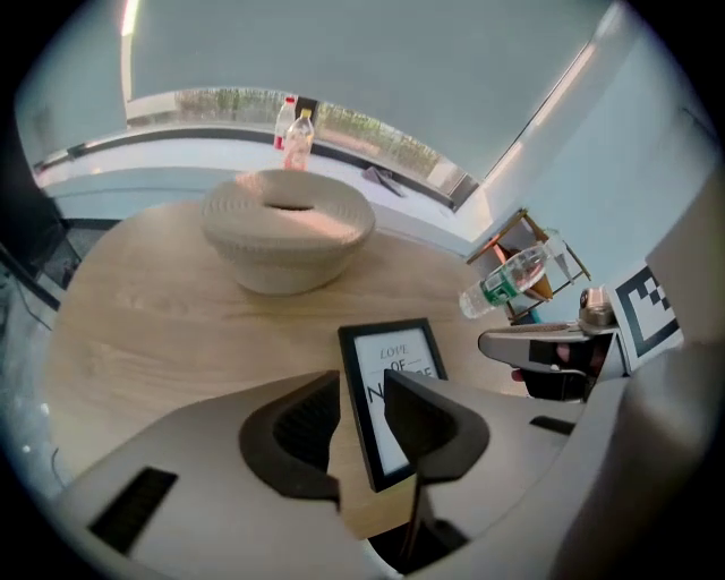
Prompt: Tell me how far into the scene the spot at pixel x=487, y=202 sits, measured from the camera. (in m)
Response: 0.824

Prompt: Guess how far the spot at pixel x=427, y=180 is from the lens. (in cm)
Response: 104.8

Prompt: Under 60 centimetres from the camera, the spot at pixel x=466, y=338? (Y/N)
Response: Y

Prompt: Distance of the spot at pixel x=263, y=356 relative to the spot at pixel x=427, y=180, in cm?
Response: 132.4

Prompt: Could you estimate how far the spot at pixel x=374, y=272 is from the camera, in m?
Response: 0.325

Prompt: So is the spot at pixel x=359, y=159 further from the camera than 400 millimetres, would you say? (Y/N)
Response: Y

